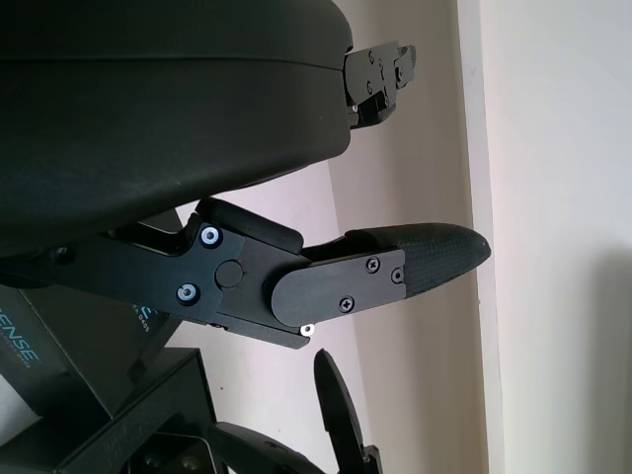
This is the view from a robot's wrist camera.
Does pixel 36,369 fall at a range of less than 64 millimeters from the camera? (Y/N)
N.
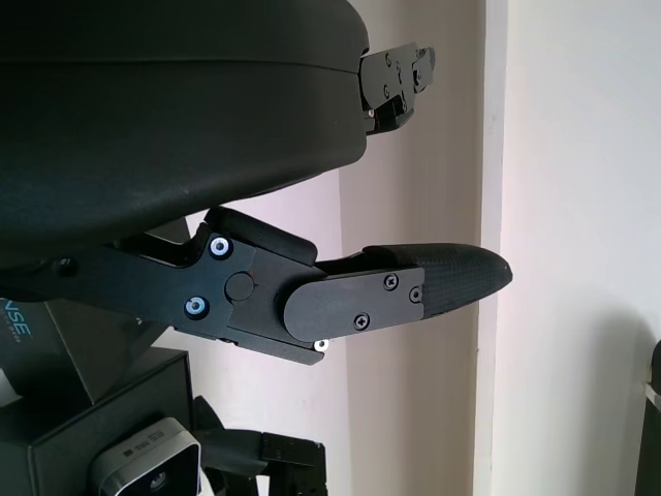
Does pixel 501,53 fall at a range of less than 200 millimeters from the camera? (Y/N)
N.
